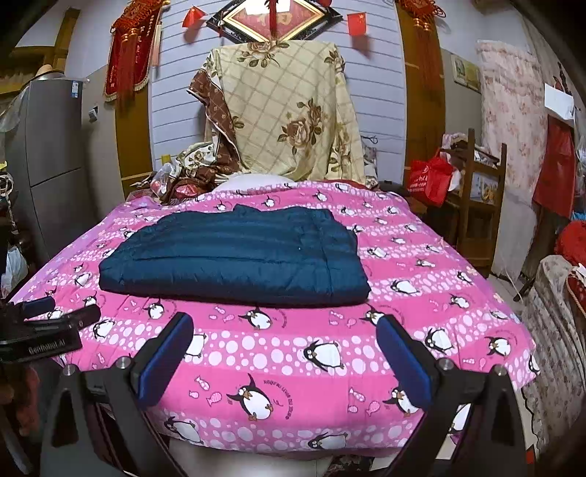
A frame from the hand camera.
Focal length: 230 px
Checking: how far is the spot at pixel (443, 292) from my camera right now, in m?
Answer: About 0.358 meters.
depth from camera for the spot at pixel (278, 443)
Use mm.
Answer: 183 millimeters from the camera.
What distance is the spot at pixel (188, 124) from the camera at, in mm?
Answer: Roughly 1224 millimeters.
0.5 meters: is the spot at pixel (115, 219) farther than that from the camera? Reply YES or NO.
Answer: YES.
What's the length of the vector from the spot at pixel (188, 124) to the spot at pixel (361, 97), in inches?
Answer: I'd say 44.7 inches.
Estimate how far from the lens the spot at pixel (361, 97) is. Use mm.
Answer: Roughly 1113 millimeters.
